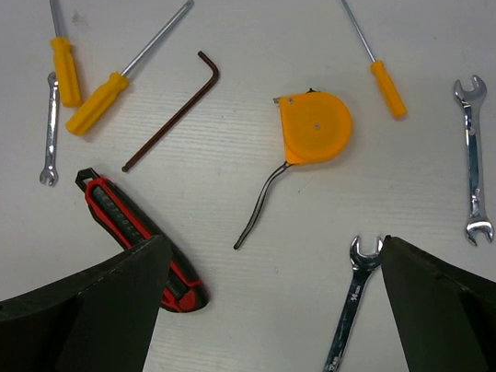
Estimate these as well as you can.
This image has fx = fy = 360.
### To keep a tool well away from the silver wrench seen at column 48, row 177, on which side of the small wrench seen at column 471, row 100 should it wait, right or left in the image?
Right

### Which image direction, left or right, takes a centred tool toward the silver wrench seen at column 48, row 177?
Left

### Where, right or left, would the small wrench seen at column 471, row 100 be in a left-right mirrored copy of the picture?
Left

